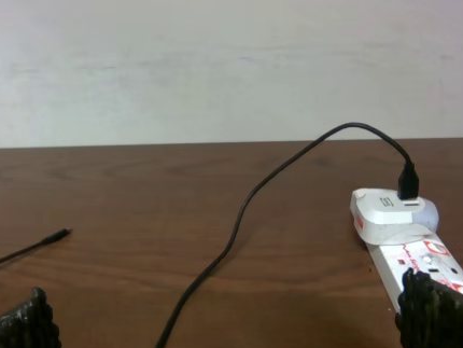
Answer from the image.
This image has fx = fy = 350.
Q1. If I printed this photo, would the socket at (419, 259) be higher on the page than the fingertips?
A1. Yes

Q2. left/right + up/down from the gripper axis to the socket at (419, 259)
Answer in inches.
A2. 7.0 inches right, 4.3 inches down

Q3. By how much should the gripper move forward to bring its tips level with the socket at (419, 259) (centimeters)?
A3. Approximately 18.4 centimeters

